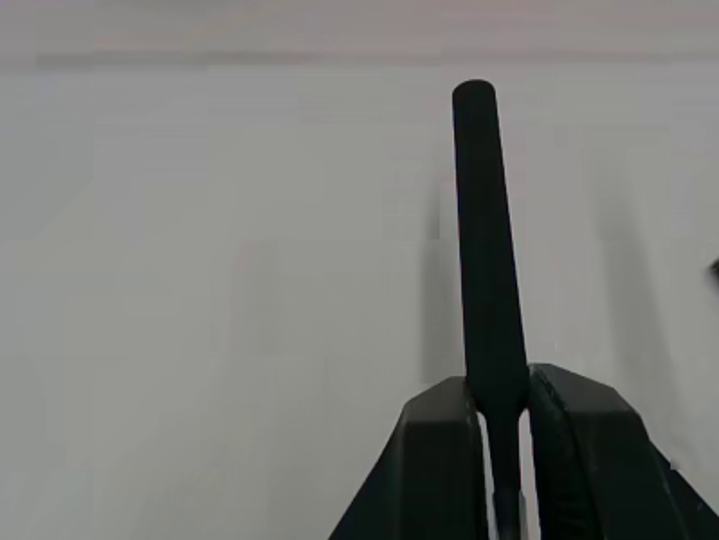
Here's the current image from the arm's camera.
- Figure out whether the surface at (330,396) or the tweezer at (482,272) is nearer the camera.
- The tweezer at (482,272)
- How much distance separates the camera from the surface at (494,146) (centimetres)?
- 12.3 centimeters
- How far into the scene is the surface at (429,431), counting from the camera (centimetres)?
- 7.5 centimeters
